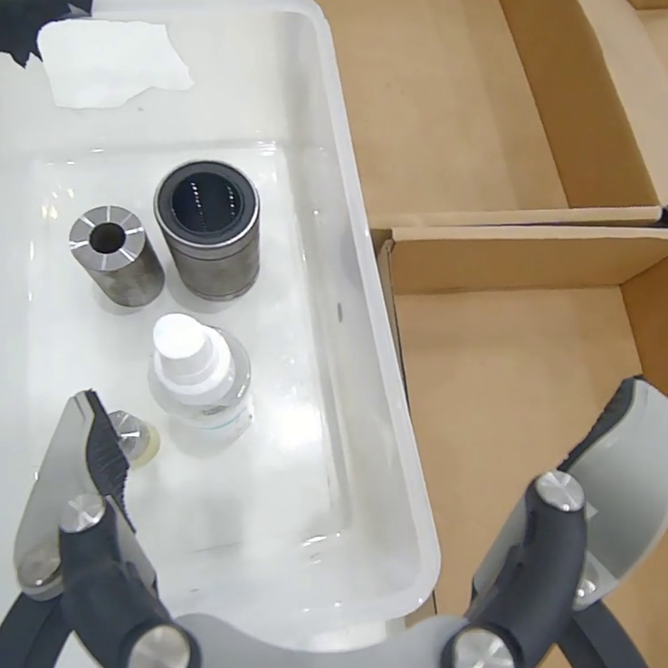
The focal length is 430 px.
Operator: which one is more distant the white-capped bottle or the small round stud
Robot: Farther: the small round stud
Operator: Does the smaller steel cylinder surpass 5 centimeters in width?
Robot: no
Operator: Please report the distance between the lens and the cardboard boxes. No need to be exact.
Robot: I'd say 30 centimeters.
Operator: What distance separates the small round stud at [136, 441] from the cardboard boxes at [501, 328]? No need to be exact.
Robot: It's about 24 centimeters.
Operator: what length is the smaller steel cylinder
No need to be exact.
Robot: close to 6 centimeters
